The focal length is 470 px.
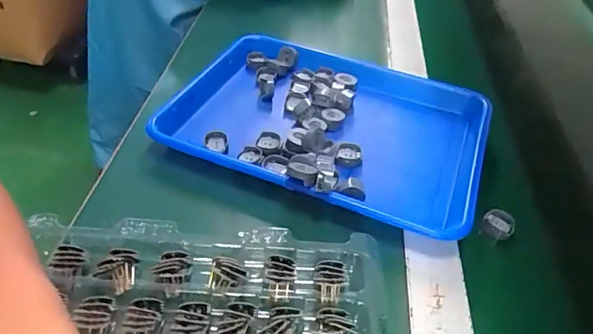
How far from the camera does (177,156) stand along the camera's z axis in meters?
0.491

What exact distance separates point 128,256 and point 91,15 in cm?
83.3

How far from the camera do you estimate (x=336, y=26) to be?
80.0 centimetres

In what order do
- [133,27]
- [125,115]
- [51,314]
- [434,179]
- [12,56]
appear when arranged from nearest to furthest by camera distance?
1. [51,314]
2. [434,179]
3. [133,27]
4. [125,115]
5. [12,56]

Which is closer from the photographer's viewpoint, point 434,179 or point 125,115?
point 434,179

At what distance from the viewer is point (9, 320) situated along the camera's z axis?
0.228 m

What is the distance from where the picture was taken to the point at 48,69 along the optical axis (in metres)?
1.854

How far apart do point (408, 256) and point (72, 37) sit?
1866 millimetres

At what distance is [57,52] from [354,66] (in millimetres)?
1667

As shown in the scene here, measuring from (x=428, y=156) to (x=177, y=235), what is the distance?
285mm

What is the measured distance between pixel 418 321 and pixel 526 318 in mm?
185

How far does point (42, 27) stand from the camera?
1610 millimetres

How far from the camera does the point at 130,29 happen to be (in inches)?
36.47

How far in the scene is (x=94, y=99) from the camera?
1189mm

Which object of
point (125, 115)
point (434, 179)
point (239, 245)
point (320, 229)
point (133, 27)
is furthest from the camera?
point (125, 115)

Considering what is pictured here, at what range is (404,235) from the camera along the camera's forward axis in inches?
17.28

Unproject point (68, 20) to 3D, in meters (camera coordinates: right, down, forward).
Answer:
(-0.893, -0.573, 1.839)

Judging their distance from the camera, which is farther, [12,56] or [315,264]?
[12,56]

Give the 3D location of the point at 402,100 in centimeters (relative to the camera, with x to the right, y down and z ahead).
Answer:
(13.6, -8.5, 60.0)

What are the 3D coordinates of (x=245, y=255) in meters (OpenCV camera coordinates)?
(-0.041, 0.071, 0.378)

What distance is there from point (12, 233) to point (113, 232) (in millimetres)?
94

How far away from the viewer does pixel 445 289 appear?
0.397 m

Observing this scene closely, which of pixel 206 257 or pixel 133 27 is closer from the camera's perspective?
pixel 206 257
